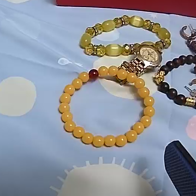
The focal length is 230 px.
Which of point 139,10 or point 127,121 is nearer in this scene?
point 127,121

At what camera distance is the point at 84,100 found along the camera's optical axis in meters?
0.168

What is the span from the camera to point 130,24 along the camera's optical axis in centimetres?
22.0

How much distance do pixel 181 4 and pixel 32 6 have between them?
0.524 feet

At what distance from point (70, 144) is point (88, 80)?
0.053 meters

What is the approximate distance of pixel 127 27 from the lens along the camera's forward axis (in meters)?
0.216

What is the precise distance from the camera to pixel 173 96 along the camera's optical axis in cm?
17.1

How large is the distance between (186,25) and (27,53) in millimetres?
163

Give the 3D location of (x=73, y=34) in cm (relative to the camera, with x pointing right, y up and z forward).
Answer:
(-2.2, 5.7, 20.5)

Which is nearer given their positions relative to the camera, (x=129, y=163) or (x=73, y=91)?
(x=129, y=163)

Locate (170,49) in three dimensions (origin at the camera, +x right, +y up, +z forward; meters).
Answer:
(0.068, 0.043, 0.204)

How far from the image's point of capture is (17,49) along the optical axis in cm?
19.1

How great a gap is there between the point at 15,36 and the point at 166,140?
15.8cm

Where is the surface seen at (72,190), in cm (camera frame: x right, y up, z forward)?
(-1.4, -5.6, 13.2)

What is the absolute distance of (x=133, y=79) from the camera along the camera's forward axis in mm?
168

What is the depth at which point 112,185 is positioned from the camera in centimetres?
13.5

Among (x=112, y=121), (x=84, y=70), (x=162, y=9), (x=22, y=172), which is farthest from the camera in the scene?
(x=162, y=9)

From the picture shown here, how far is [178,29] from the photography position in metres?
0.220

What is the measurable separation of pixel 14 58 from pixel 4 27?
4.7 cm

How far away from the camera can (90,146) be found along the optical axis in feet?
0.489

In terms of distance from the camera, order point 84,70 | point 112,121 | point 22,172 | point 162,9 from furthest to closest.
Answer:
point 162,9 > point 84,70 > point 112,121 > point 22,172

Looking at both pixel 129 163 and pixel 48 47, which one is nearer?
pixel 129 163

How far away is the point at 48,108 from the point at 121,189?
0.075m
